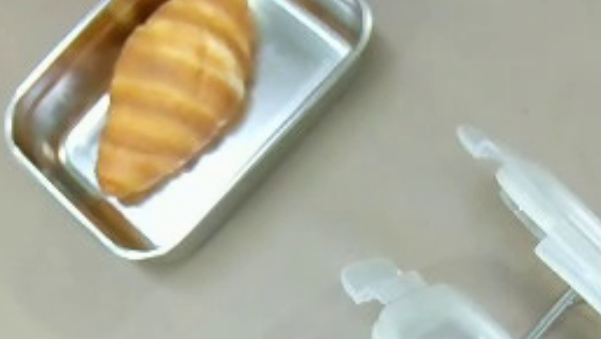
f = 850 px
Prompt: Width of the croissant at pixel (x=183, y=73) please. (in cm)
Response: 7.2 cm

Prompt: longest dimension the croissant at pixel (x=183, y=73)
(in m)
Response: 0.118 m

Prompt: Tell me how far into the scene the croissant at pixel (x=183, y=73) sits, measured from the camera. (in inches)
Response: 17.3 in

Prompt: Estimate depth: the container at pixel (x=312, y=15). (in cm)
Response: 47.1 cm

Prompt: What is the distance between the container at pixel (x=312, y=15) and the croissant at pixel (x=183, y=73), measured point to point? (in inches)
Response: 3.5 in

